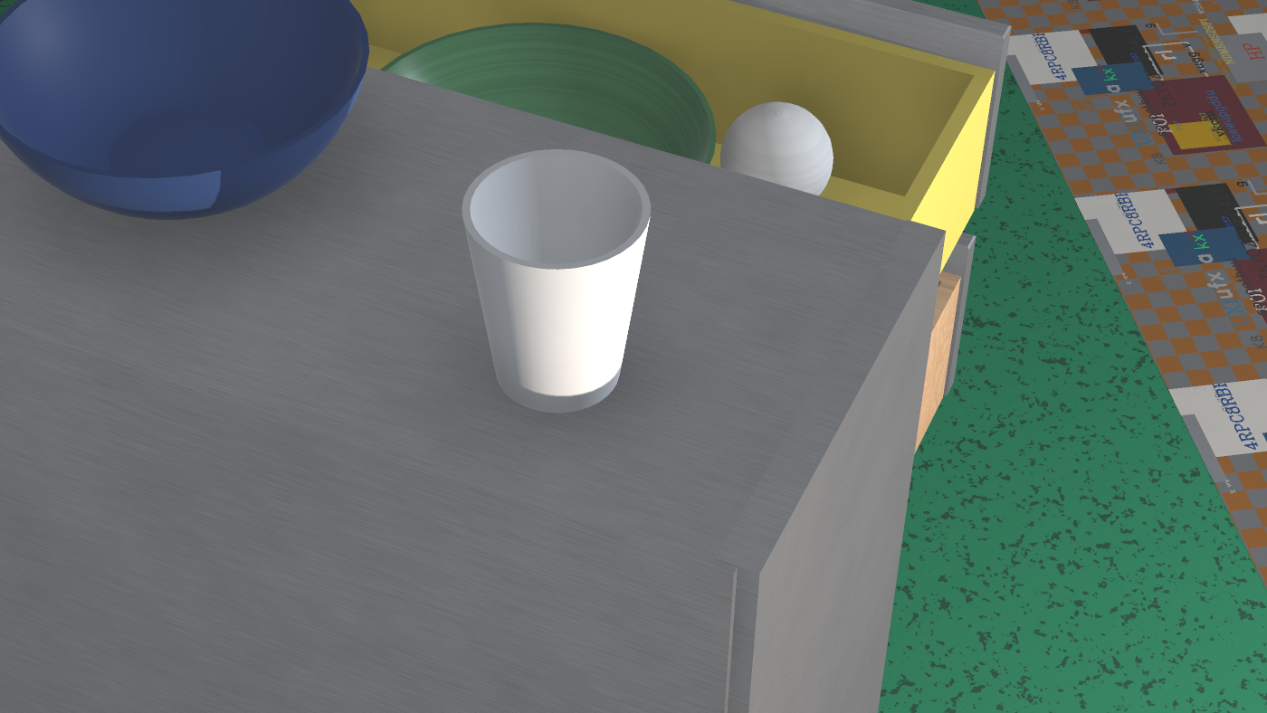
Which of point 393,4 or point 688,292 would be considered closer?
point 688,292

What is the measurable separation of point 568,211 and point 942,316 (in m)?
0.354

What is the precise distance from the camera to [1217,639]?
1.493 meters

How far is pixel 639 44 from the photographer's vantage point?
118.4cm

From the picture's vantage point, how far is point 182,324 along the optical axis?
92.0 cm

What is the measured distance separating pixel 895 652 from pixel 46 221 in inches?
27.78

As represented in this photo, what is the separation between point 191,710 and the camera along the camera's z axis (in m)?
1.048

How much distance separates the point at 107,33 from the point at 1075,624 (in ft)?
2.552

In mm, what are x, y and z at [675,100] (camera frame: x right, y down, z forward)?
(21, -130, 1169)

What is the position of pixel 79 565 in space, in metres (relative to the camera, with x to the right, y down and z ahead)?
(-0.243, 0.092, 1.009)

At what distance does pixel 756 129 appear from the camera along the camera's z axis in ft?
3.725

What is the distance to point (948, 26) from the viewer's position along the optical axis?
3.659 ft

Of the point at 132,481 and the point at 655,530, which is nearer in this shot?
the point at 655,530

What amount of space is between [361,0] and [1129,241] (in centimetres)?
203.7

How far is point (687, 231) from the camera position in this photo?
3.173 feet

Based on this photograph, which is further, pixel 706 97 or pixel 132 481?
pixel 706 97

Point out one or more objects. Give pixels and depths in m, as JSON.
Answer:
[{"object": "ball", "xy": [779, 147], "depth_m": 1.130}]

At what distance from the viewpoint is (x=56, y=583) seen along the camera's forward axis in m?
1.026
